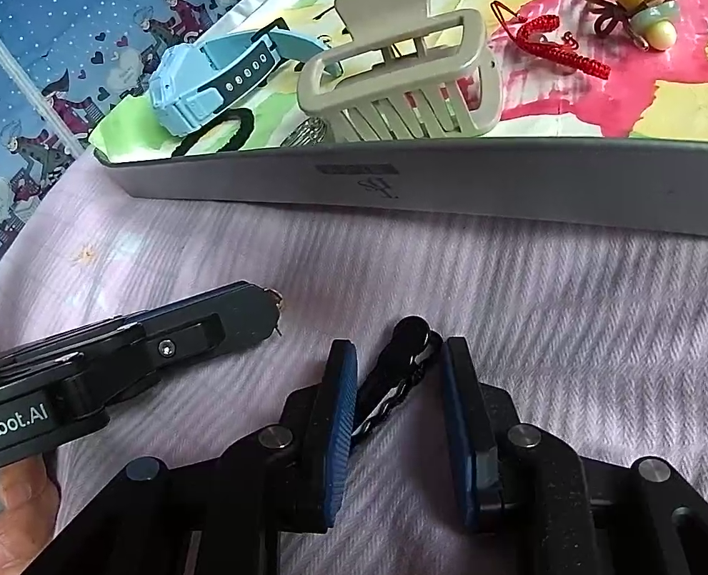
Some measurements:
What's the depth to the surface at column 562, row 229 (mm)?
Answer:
It's roughly 102mm from the lens.
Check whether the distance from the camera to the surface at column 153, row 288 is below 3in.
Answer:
no
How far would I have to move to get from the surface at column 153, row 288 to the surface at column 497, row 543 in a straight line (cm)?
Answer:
Roughly 14.6cm in a straight line.
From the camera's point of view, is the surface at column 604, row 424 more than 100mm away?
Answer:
no
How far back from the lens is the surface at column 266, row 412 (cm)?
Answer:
The surface at column 266, row 412 sits about 11.9cm away.
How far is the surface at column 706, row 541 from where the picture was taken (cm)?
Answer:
Looks like 4.5cm.
